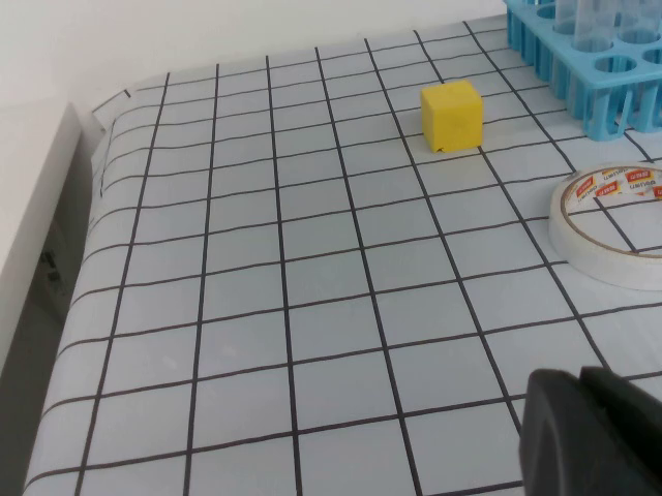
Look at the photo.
Prompt: Distance of the surface at (493,357) relative to the gridded table @ (311,311)? Tell me briefly.
Response: Around 10.3 cm.

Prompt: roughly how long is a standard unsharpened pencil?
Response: about 19 cm

Prompt: Taking the gridded table @ (311,311) as the closer one, how much farther is the surface at (341,40)? Tell me briefly.
Response: Around 30.6 cm, I think.

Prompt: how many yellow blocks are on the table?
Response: there's one yellow block.

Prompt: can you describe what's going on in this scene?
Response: a white surface with a black grid pattern fills most of the view, and much of it is empty. toward the right there's a yellow block, a roll of tape and a blue rack holding clear tubes. part of a dark gripper shows in the bottom right corner.

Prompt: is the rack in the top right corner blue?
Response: yes, the rack is blue.

